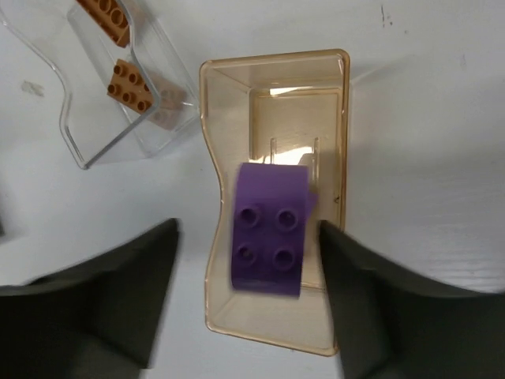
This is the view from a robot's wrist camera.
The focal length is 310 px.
Prompt: Ignoring left-right and up-down, how far ahead of the fingers along the gripper's pointing direction is the tan container at (331, 118)? Answer in cm. Number only.
Response: 9.0

Prompt: In image terms, is the tan container at (331, 118) left of the end effector?
Response: no

